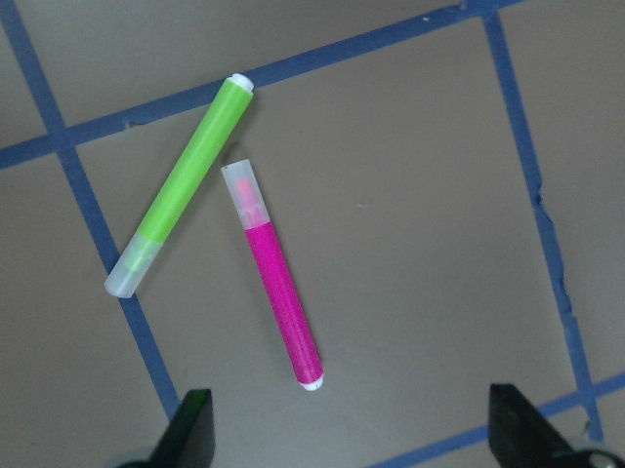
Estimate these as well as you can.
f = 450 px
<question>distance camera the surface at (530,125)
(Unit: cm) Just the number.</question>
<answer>25.5</answer>
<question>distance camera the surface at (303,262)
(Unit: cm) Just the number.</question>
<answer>25.6</answer>
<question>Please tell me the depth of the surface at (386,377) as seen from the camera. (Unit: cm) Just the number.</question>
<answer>26.8</answer>
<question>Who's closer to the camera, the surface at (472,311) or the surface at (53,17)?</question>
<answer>surface at (53,17)</answer>
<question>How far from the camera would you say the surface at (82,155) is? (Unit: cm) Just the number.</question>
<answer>23.9</answer>
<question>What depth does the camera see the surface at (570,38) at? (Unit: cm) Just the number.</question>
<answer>25.0</answer>
